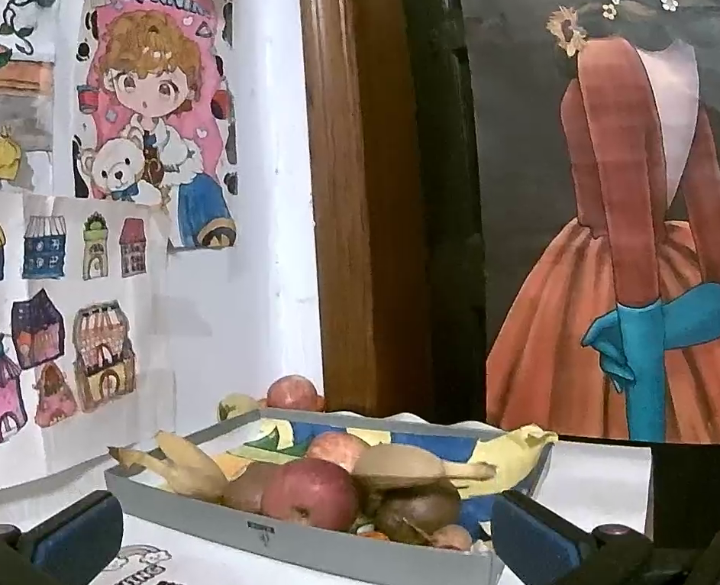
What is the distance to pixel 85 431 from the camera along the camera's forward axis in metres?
0.489

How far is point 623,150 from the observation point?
793mm

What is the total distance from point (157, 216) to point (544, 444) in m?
0.460

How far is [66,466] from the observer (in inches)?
18.23

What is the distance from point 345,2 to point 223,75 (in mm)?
202

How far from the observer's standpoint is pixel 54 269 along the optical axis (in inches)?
18.73

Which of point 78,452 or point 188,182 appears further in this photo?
point 188,182

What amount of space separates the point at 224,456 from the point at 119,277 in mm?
225

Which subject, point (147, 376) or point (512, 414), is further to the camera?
point (512, 414)

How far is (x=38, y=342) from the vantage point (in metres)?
0.450

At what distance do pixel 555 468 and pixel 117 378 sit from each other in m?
0.452

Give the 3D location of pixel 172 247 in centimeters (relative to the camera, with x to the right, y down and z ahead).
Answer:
(-21.1, -5.4, 62.4)

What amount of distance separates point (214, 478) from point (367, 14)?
0.671m

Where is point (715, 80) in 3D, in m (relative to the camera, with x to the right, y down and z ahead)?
(0.554, -0.342, 0.719)

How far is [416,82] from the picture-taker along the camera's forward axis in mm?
916

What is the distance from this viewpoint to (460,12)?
0.874 meters

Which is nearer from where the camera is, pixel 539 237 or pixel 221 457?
pixel 221 457

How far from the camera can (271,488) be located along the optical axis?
383 millimetres

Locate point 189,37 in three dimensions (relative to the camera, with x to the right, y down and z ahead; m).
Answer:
(-0.202, -0.322, 0.639)

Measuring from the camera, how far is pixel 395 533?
1.226 ft

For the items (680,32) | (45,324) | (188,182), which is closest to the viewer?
(45,324)

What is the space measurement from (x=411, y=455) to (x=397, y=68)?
684 millimetres

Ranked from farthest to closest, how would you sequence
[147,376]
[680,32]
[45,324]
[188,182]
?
1. [680,32]
2. [188,182]
3. [147,376]
4. [45,324]
